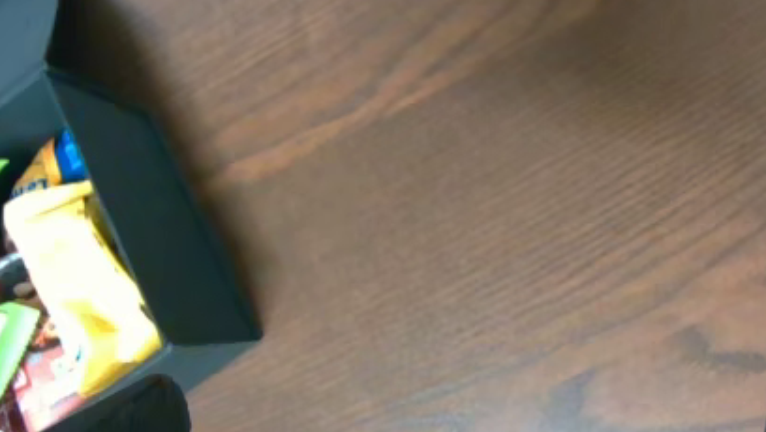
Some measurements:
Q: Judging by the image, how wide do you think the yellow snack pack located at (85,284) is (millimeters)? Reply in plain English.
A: The real-world width of the yellow snack pack located at (85,284) is close to 44 mm.
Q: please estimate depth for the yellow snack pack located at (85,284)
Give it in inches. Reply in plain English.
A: Looking through the camera, the yellow snack pack located at (85,284) is about 12.2 in away.
